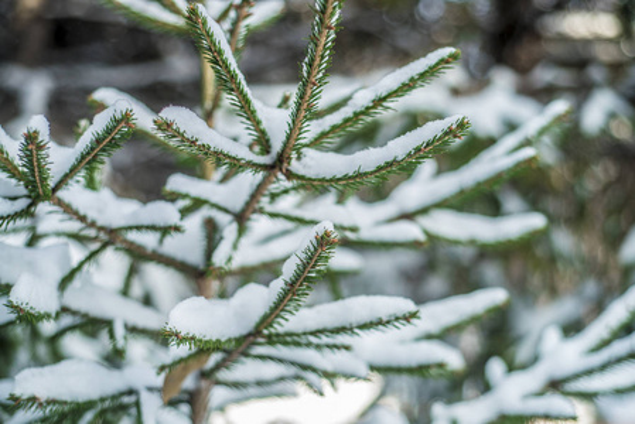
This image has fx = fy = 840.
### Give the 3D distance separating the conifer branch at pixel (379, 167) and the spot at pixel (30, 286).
about 18.4 cm

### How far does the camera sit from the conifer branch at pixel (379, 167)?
about 39.8 cm

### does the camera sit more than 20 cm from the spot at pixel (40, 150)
yes

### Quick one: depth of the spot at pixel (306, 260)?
about 38.0 cm

